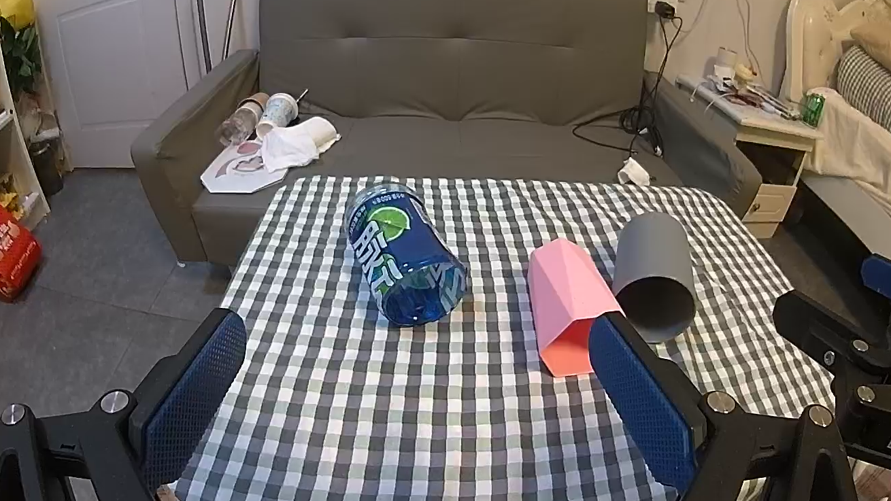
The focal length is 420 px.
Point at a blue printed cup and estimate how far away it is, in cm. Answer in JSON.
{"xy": [404, 263], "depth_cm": 28.1}
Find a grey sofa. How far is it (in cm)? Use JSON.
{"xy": [453, 68], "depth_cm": 113.7}
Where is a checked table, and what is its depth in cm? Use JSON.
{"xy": [432, 442], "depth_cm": 22.7}
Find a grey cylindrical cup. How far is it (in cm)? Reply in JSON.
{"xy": [656, 272], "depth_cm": 26.5}
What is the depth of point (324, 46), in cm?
112.4
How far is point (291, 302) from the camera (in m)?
0.324
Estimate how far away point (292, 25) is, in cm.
110.6
